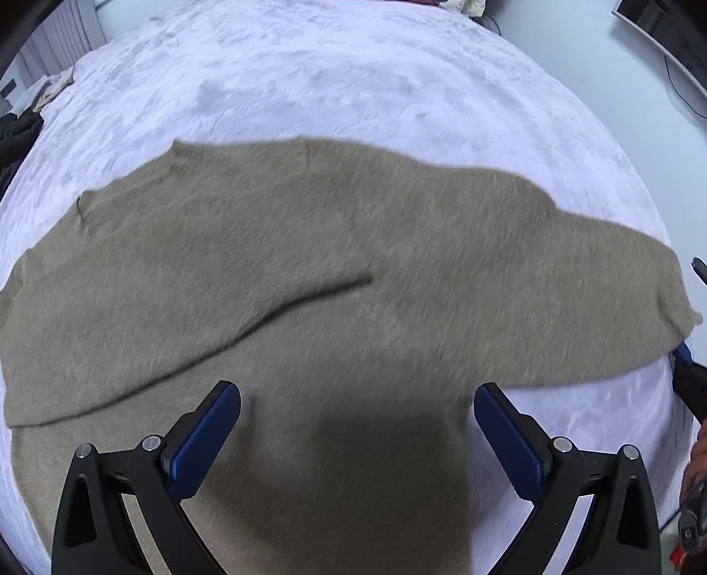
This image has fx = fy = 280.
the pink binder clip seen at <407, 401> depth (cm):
can't see any pink binder clip
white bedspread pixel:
<353, 82>
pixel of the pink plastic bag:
no pink plastic bag visible
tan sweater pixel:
<308, 274>
